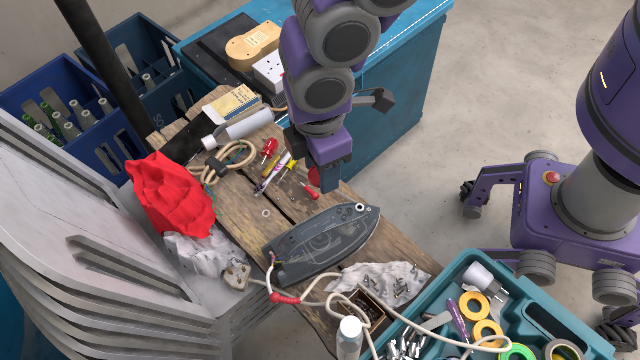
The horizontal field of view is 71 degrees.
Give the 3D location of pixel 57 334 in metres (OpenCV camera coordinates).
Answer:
(-0.288, 0.169, 0.488)

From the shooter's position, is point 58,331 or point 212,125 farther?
point 212,125

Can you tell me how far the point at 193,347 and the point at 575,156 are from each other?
4.947ft

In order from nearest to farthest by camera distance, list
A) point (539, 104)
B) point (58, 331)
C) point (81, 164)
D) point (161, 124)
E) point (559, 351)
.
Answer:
point (58, 331) < point (559, 351) < point (81, 164) < point (161, 124) < point (539, 104)

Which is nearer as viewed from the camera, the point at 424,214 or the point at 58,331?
the point at 58,331

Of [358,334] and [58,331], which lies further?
[358,334]

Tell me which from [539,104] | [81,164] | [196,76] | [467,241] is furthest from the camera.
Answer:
[539,104]

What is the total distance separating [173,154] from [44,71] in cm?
97.5

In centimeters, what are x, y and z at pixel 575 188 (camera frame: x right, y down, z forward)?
(58.2, 1.9, 101.6)

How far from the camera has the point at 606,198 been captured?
0.94 metres

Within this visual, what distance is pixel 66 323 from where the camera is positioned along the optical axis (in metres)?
0.47

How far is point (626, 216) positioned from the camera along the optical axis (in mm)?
970

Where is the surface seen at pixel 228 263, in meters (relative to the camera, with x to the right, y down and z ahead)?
(-0.163, 0.149, 0.794)

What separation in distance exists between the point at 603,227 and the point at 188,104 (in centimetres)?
134.7

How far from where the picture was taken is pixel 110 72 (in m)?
1.15

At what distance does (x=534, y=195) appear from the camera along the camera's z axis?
3.631ft

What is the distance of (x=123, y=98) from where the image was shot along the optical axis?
123.4cm

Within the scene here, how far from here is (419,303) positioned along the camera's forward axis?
27.40 inches

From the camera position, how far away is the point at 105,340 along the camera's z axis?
52.0 cm

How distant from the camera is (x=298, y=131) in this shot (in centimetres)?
57.6

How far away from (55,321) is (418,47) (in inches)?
46.31

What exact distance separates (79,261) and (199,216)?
0.26 metres

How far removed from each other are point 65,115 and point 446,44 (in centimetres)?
165.1
